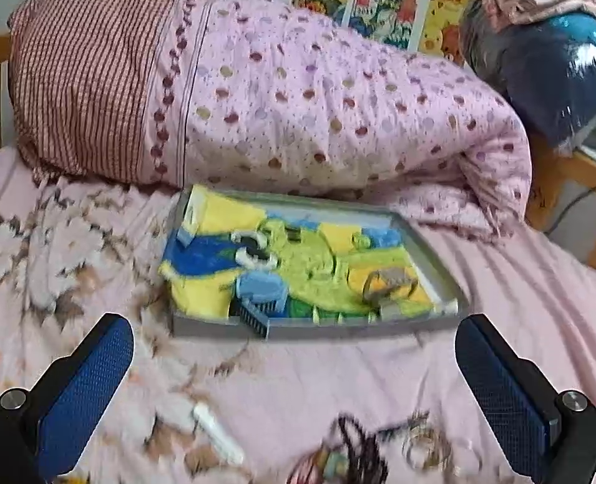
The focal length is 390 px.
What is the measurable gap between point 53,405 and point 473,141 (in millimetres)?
654

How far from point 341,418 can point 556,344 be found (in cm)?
32.8

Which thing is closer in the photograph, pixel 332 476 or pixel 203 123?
pixel 332 476

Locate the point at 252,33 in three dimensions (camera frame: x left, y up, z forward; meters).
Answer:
(0.071, 0.327, 0.537)

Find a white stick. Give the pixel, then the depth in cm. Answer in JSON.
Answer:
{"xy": [219, 433], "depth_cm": 26.6}

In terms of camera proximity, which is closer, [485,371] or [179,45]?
[485,371]

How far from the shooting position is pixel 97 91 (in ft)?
1.451

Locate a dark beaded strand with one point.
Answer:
[354,470]

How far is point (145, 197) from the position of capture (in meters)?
0.538

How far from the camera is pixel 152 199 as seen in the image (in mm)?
527

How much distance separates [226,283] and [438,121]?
394 mm

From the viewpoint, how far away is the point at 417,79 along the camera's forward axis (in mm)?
582

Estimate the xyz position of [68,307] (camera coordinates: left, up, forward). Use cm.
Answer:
(22.0, -6.8, 32.0)

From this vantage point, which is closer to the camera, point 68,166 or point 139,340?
point 139,340

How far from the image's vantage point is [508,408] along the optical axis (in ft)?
0.245

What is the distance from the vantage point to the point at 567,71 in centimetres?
54.3

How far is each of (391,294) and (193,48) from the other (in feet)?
1.423

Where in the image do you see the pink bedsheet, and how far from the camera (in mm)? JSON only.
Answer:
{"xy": [538, 317], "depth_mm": 461}

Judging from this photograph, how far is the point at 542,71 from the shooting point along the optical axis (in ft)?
1.914

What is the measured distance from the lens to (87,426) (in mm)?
77
